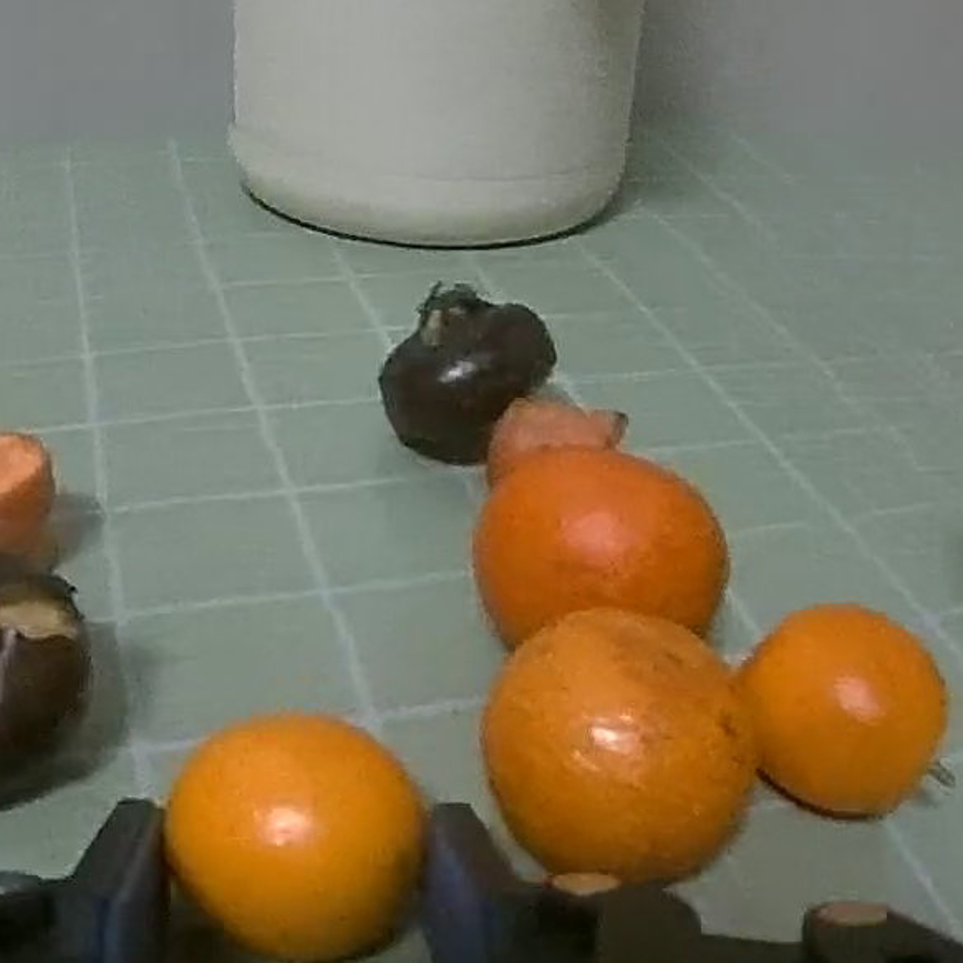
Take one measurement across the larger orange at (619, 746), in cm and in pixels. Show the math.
True size ≈ 3.7 cm
Opposite edges: (480, 729), (757, 764)
Size in pixels = sqrt((757 - 480)^2 + (764 - 729)^2) = 279 px
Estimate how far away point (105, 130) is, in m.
0.457
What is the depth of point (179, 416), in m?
0.273
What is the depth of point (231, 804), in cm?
14.3
